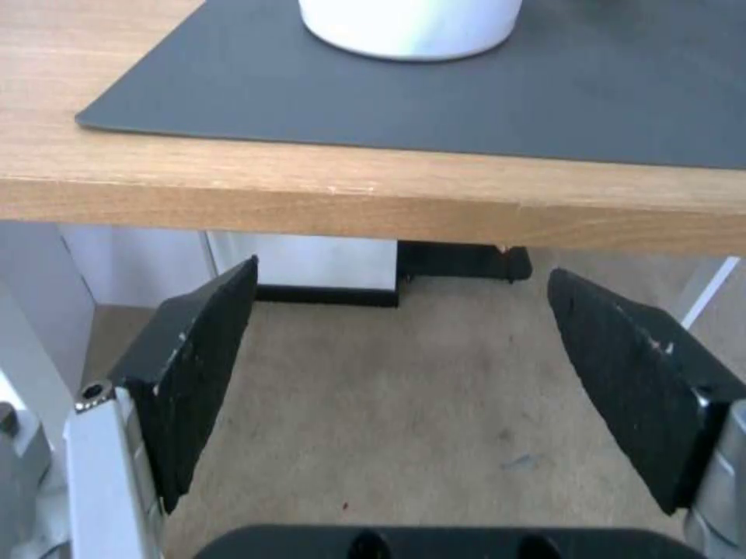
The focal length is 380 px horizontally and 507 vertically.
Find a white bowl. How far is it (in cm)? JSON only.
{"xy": [402, 29], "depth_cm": 26.2}
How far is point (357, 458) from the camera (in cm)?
94.8
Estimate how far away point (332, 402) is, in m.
1.04
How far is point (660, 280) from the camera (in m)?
1.25
